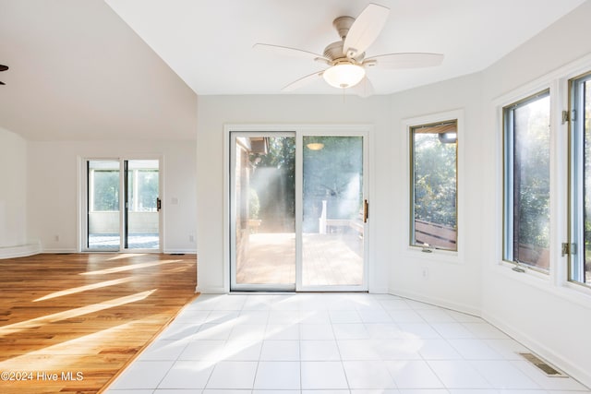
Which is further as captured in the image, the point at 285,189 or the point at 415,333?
the point at 285,189

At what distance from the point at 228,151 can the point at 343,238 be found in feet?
6.08

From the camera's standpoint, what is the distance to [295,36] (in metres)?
2.24

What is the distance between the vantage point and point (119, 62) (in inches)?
142

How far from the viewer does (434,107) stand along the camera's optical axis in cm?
317

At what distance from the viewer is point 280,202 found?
3.64 metres

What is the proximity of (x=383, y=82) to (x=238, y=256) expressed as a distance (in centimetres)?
276

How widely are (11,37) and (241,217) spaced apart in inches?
129

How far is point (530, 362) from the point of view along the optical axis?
2.11 m

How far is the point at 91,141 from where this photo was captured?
19.7 feet

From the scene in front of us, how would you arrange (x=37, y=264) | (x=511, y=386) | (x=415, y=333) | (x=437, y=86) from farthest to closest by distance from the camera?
(x=37, y=264) → (x=437, y=86) → (x=415, y=333) → (x=511, y=386)

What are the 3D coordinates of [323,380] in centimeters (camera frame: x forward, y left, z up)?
(189, -19, -125)

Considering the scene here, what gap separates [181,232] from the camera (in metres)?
5.91

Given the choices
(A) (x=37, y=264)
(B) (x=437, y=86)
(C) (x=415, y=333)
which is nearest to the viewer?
(C) (x=415, y=333)

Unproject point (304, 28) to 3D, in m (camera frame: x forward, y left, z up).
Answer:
(2.12, -0.07, 1.29)

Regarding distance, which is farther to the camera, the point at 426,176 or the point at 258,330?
the point at 426,176

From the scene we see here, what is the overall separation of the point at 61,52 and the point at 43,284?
3.12 m

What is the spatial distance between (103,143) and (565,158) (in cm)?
735

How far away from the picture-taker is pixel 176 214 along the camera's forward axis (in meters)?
5.90

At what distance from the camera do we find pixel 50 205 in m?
5.97

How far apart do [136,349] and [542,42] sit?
13.4 feet

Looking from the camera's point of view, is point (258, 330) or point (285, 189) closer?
point (258, 330)

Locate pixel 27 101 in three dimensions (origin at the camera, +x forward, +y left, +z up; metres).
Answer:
(4.66, 4.49, 1.59)
